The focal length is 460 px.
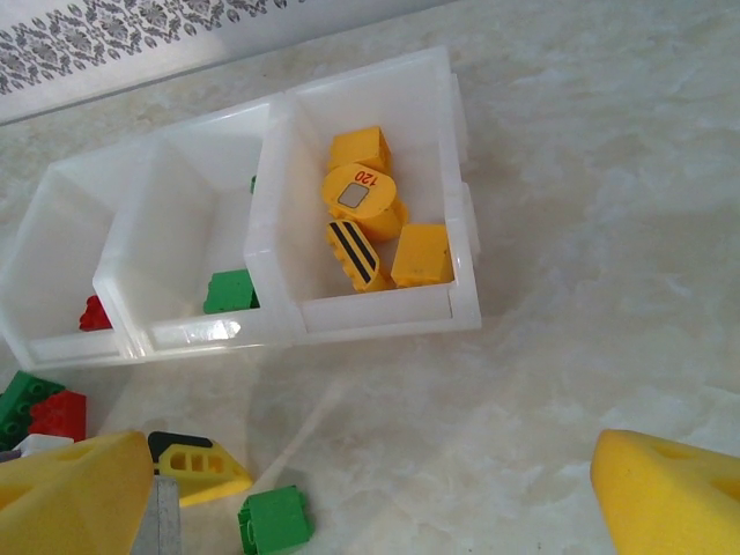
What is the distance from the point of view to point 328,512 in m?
0.263

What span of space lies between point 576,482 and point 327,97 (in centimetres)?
28.8

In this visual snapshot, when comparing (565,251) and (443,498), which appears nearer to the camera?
(443,498)

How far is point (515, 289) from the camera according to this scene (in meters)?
0.287

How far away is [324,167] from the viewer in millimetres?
355

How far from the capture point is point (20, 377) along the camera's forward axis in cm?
36.1

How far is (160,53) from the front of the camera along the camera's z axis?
0.552m

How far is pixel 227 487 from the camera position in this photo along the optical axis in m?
0.272

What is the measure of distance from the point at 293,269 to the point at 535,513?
19.0cm

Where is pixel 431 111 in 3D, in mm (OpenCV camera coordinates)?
(45, -125, 333)

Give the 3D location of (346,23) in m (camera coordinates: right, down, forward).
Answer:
(-0.026, -0.280, 0.489)

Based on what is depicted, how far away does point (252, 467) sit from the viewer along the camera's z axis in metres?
0.292

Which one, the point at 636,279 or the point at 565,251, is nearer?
the point at 636,279

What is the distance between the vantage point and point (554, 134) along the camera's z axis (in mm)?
332

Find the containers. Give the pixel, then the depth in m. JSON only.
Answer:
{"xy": [382, 313], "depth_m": 0.268}

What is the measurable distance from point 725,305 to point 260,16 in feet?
1.656

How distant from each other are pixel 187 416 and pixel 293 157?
199mm

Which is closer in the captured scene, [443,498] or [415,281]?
[443,498]
